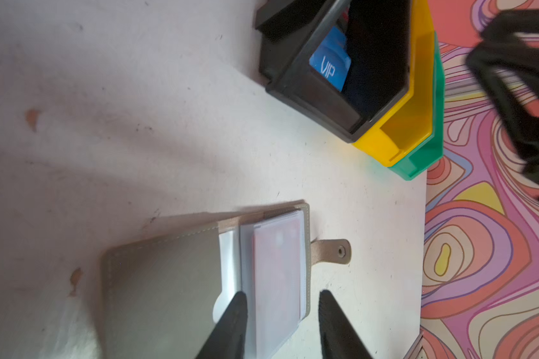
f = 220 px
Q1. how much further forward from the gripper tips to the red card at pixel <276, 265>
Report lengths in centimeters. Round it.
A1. 6 centimeters

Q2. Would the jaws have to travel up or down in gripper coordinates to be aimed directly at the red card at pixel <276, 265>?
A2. down

